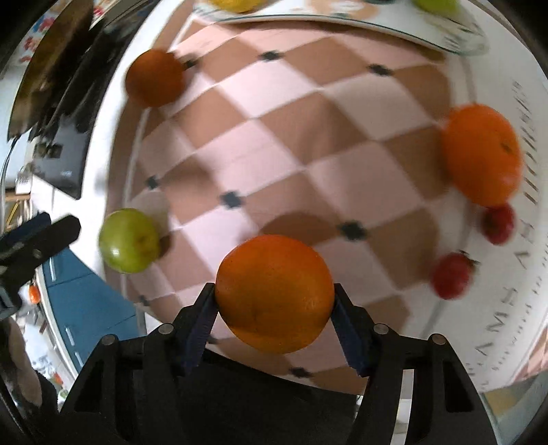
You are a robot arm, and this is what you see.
**Question:** How far into the scene is the spot at 165,345, counting from the camera in centimetres? Leave out the unit.
**Answer:** 6.4

**Question:** Depth reading at the spot at 407,159 in centimetres? Leave out the unit.
**Answer:** 12.0

**Question:** Would you say the spot at 288,106 lies more than 30 cm from where the camera is?
**Answer:** No.

**Question:** Depth to the spot at 313,79, please. Answer in centimetres. Leave out the unit.
**Answer:** 13.1

**Question:** If I'm looking through this camera, how far away is the spot at 374,132 in centimetres? Leave out the unit.
**Answer:** 12.5

**Question:** In this photo, does the spot at 168,255 lie less than 8 cm from the point the shot was taken from?
**Answer:** No.

**Question:** What's the 3D distance the spot at 168,255 to the spot at 288,106 in centimetres? Leave out the unit.
**Answer:** 17.1

**Question:** The spot at 204,202 is how far from the camera in centimetres? Leave out the unit.
**Answer:** 16.9

